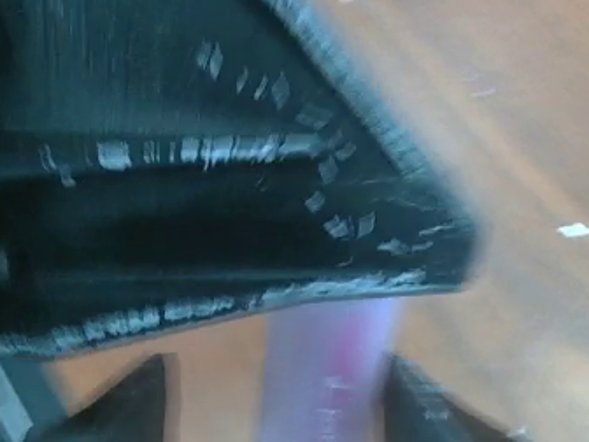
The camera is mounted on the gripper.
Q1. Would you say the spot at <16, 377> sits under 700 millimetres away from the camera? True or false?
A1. true

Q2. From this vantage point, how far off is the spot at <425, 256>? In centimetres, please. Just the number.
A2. 10.4

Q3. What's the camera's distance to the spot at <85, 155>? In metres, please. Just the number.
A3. 0.081

